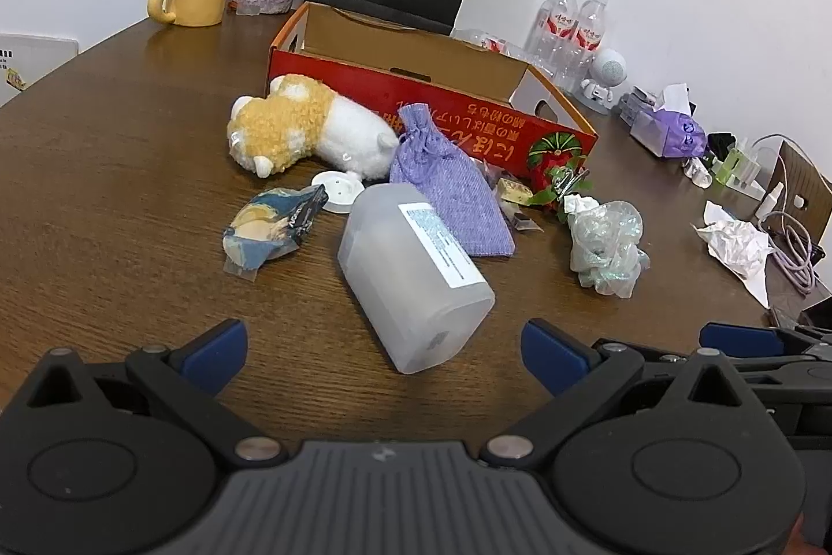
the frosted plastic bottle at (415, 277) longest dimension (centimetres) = 9.7
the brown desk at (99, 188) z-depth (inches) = 10.1
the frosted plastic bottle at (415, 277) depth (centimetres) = 19.3
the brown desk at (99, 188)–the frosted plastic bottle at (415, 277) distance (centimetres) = 23.0
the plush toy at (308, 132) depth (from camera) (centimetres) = 31.3
